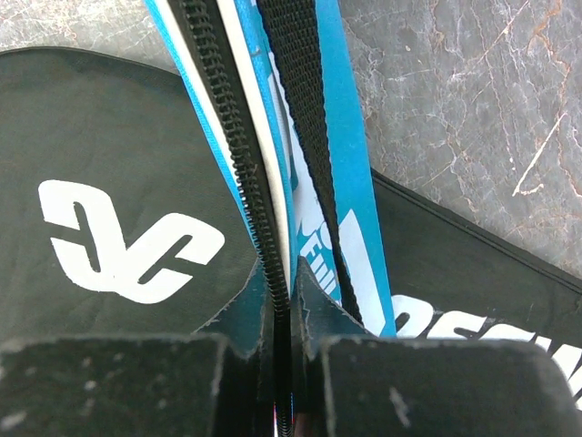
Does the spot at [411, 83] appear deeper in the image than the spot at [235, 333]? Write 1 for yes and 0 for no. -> 1
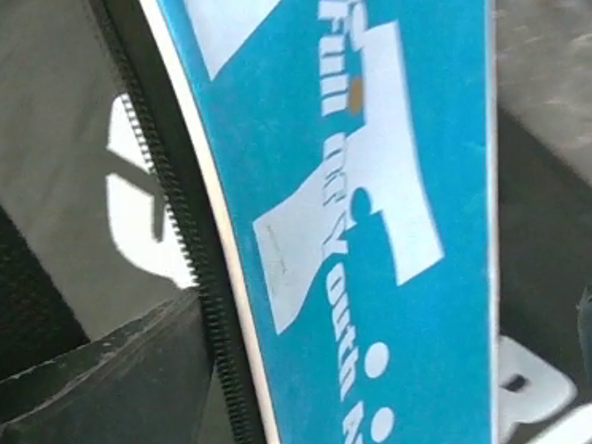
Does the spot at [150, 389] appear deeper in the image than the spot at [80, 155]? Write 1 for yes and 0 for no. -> 0
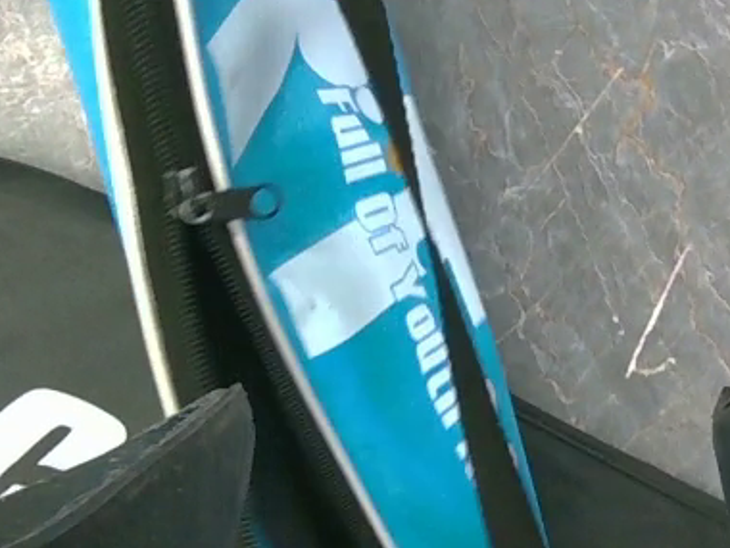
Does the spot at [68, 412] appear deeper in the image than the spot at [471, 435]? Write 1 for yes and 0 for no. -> 1
